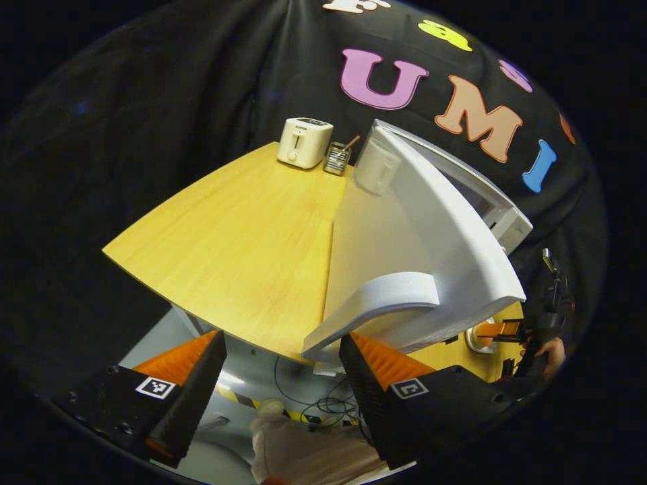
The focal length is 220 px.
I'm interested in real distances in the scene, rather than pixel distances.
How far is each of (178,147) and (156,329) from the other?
0.873 meters

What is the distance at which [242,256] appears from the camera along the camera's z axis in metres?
0.321

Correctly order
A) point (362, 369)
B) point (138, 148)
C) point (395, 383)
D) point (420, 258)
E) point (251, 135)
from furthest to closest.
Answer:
1. point (251, 135)
2. point (138, 148)
3. point (420, 258)
4. point (362, 369)
5. point (395, 383)

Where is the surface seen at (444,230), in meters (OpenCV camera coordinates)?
(0.072, -0.008, 0.113)

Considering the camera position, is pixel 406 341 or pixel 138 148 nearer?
pixel 406 341

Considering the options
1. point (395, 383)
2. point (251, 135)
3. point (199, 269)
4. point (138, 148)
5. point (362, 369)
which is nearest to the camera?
point (395, 383)

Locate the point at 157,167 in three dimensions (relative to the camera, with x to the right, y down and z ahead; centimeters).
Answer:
(-47.8, -26.5, 46.2)

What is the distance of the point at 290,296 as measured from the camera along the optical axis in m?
0.297

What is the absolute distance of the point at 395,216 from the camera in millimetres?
185

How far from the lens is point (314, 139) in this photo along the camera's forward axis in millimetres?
568

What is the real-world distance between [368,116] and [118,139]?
83.1 centimetres

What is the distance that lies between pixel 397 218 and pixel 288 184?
419 millimetres

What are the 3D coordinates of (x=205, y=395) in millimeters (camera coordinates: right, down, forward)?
(-57, 93, 73)

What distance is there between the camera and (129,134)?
0.309 metres

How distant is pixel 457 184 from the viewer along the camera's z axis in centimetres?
34.3

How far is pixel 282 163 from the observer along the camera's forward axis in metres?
0.631

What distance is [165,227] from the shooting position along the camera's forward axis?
0.304 m

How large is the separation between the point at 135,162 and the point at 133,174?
0.038 m

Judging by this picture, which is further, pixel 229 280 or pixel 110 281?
pixel 110 281

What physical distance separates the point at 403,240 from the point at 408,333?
80mm

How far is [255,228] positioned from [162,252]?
17.4 centimetres

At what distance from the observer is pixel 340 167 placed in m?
0.670

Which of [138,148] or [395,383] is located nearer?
[395,383]
